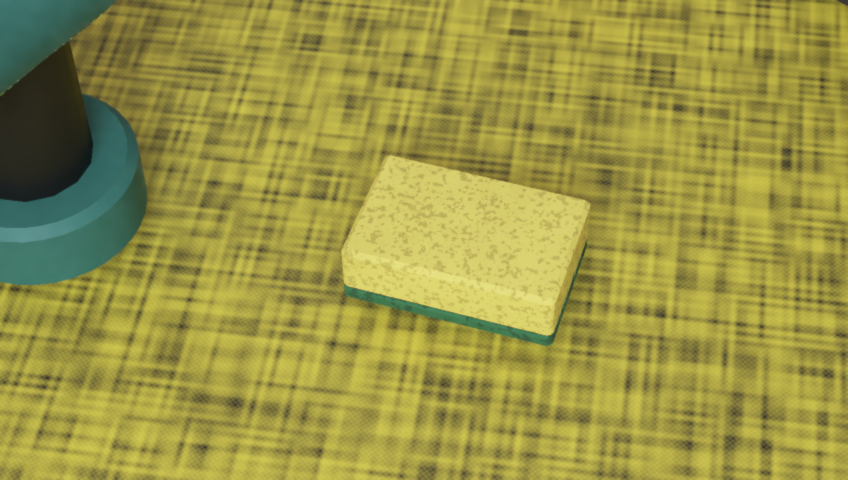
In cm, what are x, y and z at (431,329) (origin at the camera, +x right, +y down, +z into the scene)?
(0.3, 3.6, 70.0)

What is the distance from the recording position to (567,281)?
2.273 ft

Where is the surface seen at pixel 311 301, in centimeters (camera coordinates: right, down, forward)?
(-4.6, 2.5, 71.1)

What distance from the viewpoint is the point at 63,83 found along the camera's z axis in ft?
2.210

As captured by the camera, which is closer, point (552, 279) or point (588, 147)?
point (552, 279)

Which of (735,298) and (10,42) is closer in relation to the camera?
(10,42)

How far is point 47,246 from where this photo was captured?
0.697 m

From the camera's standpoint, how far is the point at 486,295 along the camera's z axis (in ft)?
2.233

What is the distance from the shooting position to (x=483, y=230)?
0.696m

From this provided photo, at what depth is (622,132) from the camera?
0.770m

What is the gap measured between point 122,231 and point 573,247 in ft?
0.610

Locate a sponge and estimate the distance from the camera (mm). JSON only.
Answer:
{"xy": [466, 249], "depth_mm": 690}

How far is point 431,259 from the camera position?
2.252 ft

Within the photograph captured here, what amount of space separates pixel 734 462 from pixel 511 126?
194 millimetres

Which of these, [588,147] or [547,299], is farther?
[588,147]

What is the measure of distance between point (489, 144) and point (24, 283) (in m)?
0.208

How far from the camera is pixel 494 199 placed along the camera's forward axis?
2.318 ft

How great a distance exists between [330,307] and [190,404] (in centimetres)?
7.1
